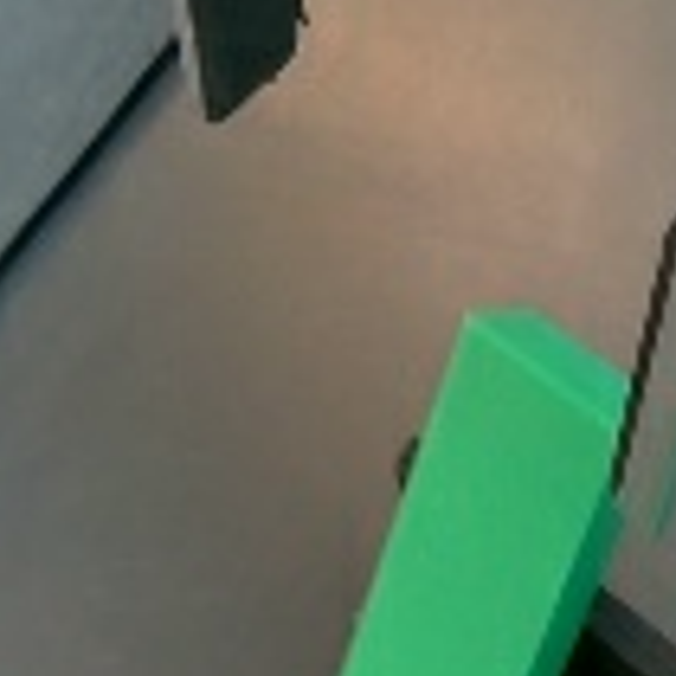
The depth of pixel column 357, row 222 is 295 millimetres.
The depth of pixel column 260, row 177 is 308 millimetres.
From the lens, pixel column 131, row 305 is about 297 millimetres away.
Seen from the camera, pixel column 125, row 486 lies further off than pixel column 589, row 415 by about 119 millimetres.
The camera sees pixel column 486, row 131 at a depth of 301 millimetres.
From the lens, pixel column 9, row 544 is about 271 millimetres away.
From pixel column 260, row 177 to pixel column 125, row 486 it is 83 millimetres.
